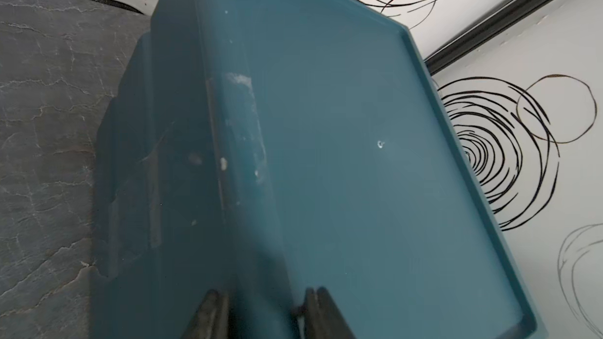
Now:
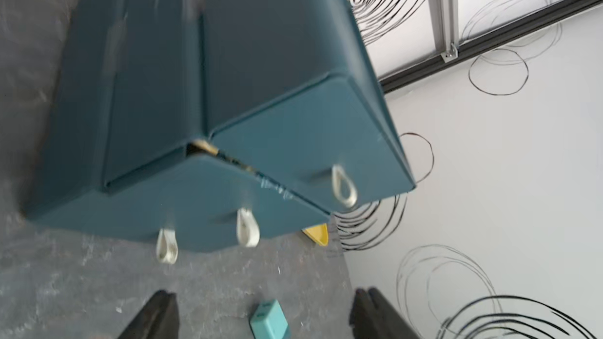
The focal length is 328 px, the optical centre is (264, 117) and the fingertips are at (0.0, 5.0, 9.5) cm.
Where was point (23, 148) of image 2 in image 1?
[75, 334]
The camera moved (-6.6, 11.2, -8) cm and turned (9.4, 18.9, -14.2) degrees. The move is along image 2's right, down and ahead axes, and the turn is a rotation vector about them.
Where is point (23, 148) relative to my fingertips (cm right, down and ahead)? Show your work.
In image 1: (75, 334)
Lens distortion: small
Corrected for the turn = (75, 334) rotated by (-9.4, -18.9, 14.2) degrees = (-261, 429)
Parallax in x = -261 − 23 = -284 px
Pixels from centre = -261 − 264 = -525 px
Depth = (focal length × move right − pixels from centre × move ahead) ÷ parallax = (328 × (-6.6) − (-525) × (-8)) ÷ (-284) = (-2164.8 − 4200) ÷ (-284) = -6364.8 ÷ (-284) = 22.4 cm
Right of the camera ≈ -16.6 cm
Down from the camera ≈ 1.9 cm
Offset = (right, down, depth) − fingertips = (-16.6, 1.9, 22.4) − (0.0, 5.0, 9.5) = (-16.6, -3.1, 12.9) cm
Is that point where the fingertips would close? no
